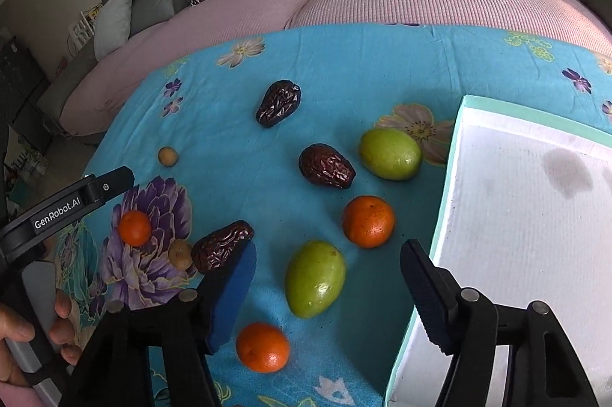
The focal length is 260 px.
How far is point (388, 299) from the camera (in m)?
0.155
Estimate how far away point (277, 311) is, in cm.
16.7
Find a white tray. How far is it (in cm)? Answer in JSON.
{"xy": [541, 223], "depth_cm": 14.5}
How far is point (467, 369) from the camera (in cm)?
4.3
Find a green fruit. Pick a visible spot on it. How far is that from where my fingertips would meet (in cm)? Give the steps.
Where the fingertips would meet: pixel (328, 247), depth ≈ 12.9 cm
Green fruit: pixel (314, 283), depth ≈ 14.8 cm
Ahead = object depth - fingertip depth = 14.8 - 12.9 = 1.9 cm
Right of the fingertips ≈ -0.8 cm
Down from the fingertips ≈ 2.8 cm
Straight-line distance = √(ahead² + right² + down²) = √(1.9² + (-0.8)² + 2.8²) = 3.5 cm
